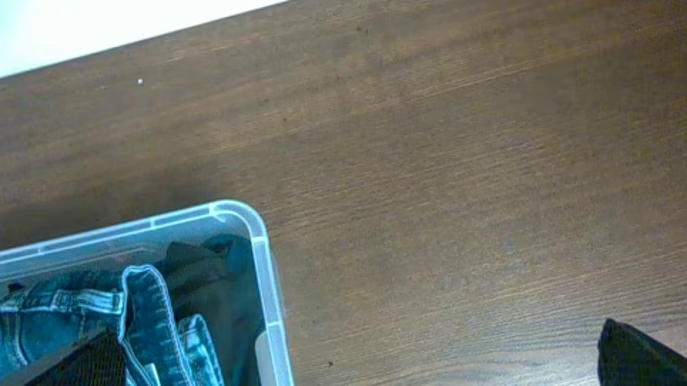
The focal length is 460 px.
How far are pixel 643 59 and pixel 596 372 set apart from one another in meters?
0.505

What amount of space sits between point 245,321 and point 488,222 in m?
0.247

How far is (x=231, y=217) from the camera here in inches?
12.69

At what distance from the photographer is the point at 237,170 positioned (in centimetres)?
46.6

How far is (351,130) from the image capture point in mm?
472

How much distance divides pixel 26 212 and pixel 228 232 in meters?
0.264

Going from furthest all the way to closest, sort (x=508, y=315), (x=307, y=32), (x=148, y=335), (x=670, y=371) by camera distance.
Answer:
(x=307, y=32), (x=508, y=315), (x=148, y=335), (x=670, y=371)

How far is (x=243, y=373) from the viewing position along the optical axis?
33.1 centimetres

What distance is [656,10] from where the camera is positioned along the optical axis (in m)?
0.493

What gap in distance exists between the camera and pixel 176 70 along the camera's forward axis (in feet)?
1.612

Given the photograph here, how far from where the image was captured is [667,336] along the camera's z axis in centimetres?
42.4

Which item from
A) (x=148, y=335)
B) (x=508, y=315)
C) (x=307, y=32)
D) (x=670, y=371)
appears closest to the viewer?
(x=670, y=371)

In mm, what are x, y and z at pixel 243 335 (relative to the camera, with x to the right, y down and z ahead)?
(-73, 103, 336)

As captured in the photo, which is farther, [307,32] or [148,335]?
[307,32]

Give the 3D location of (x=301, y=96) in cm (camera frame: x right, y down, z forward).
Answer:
(-4.4, -10.1, 48.1)

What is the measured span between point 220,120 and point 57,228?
19.4 centimetres

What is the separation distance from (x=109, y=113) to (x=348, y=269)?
0.984 feet

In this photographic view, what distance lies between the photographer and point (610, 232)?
44.5 cm

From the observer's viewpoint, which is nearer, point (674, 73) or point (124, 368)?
point (124, 368)

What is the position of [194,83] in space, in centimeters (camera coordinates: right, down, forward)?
(-15.8, -11.7, 48.8)

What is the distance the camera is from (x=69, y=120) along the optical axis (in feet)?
1.584

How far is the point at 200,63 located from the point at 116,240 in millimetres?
237

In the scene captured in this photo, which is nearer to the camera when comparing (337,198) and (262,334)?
(262,334)
